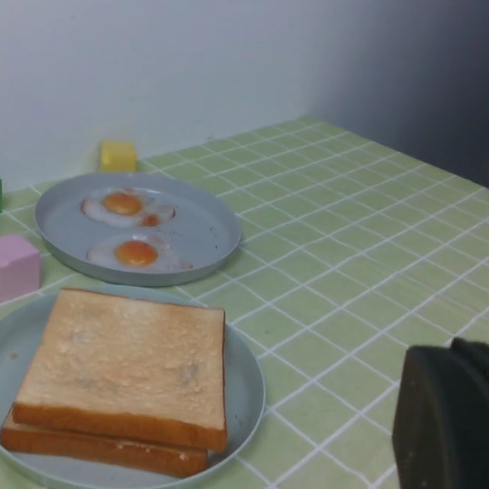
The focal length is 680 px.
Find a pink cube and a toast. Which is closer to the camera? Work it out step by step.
Pink cube: at (8, 256), depth ≈ 50.3 cm
Toast: at (126, 370), depth ≈ 39.8 cm
Compare the depths: 39.8 < 50.3
Answer: toast
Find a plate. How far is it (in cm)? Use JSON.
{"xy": [5, 350], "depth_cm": 45.7}
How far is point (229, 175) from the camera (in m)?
0.787
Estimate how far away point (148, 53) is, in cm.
72.1
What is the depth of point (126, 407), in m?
0.372
